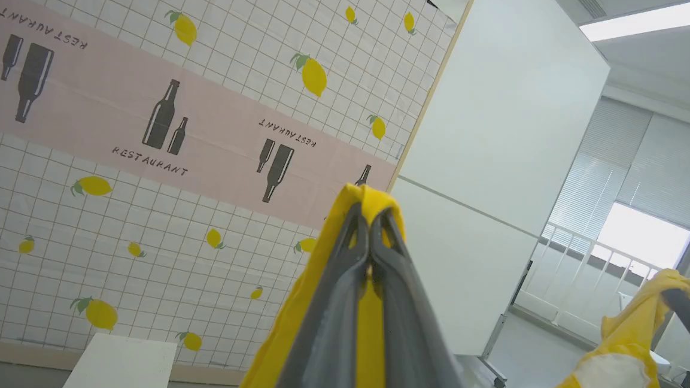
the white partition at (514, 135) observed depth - 1.42 m
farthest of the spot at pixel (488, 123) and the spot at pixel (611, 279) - the spot at pixel (611, 279)
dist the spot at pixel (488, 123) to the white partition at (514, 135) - 0.20 m
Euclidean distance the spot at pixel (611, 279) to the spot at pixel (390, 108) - 3.58 m
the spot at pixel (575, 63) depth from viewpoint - 1.45 m
